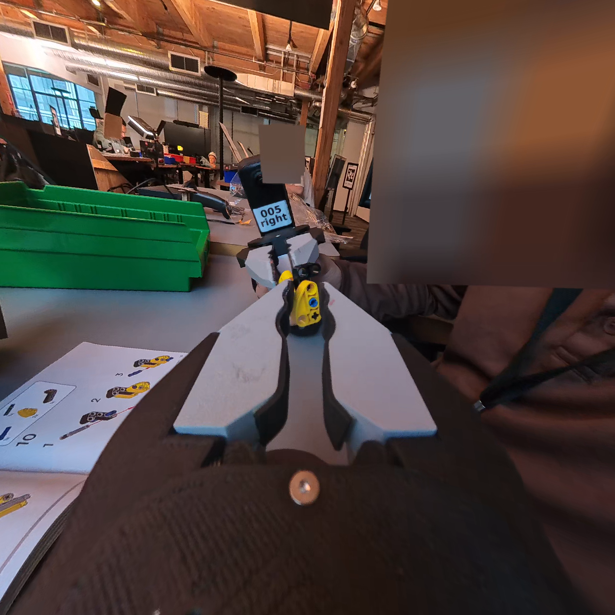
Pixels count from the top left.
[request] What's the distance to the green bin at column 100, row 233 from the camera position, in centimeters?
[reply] I'd say 31.2 cm.
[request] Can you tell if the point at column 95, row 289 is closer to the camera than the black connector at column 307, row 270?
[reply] no
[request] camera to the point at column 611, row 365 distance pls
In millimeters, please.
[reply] Approximately 172 mm.
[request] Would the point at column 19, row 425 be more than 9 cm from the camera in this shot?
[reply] yes
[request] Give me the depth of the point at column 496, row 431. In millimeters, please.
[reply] Maybe 216 mm.
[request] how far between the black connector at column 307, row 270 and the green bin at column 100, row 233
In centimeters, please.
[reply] approx 29.6 cm
